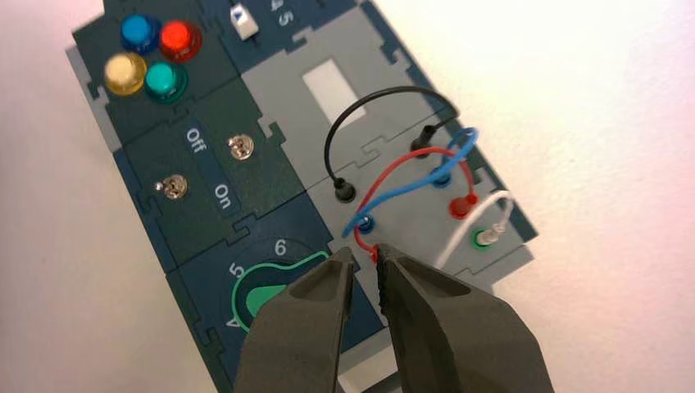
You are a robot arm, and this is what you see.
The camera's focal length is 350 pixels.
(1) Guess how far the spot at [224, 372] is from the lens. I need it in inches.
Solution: about 7.9 inches
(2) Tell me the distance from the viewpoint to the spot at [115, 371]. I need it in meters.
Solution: about 0.290 meters
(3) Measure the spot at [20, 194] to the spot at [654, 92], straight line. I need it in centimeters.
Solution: about 56.8 centimeters
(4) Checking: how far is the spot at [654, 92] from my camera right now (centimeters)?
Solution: about 28.1 centimeters
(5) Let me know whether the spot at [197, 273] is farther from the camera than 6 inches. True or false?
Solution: true
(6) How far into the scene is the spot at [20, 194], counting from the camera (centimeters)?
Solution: about 32.8 centimeters
